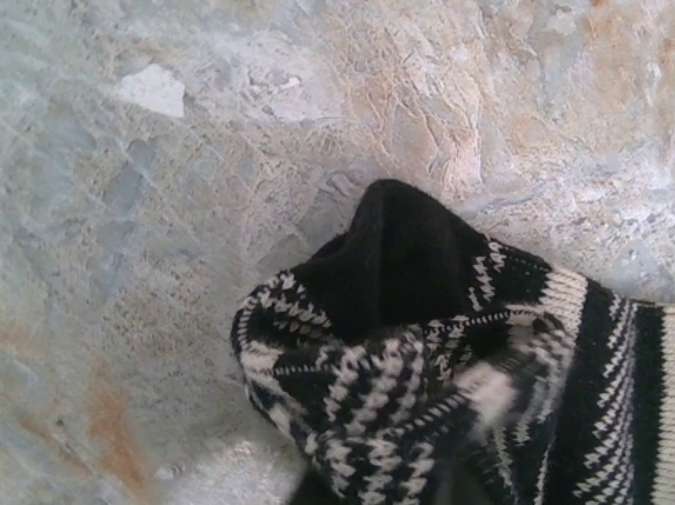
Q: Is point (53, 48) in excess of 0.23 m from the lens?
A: No.
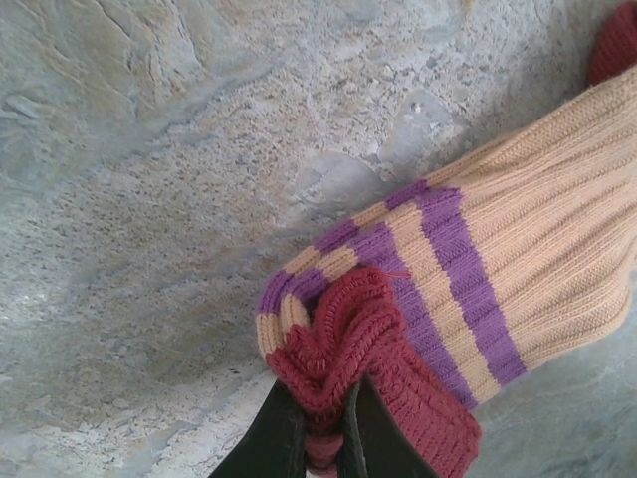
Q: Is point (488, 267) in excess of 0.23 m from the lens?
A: No.
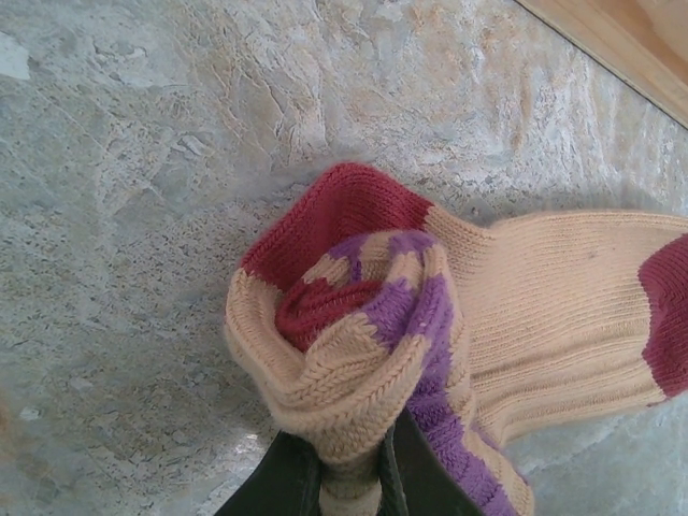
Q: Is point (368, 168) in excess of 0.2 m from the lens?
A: No.
